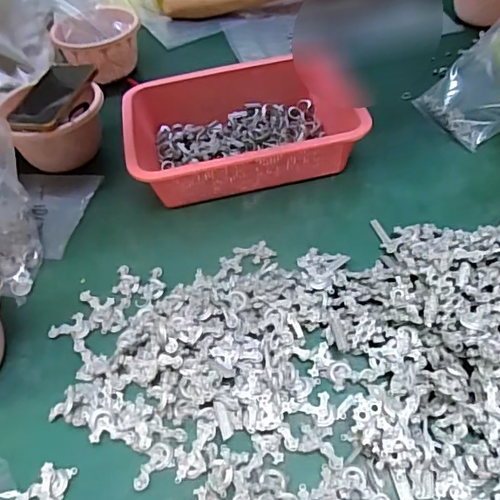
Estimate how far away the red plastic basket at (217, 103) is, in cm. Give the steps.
Opposite edges: (124, 160), (367, 109)
Actual span: about 34.5 cm
Apparent span = sqrt((367 - 124)^2 + (160 - 109)^2) = 248 px
Focal length: about 520 px
Depth = focal length * actual span / apparent span = 520 * 34.5 / 248 = 72.3 cm
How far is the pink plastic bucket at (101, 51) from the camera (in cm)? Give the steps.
Opposite edges: (51, 39), (137, 39)
Actual span: about 14.7 cm
Apparent span = 137 - 51 = 86 px
Depth = focal length * actual span / apparent span = 520 * 14.7 / 86 = 88.9 cm
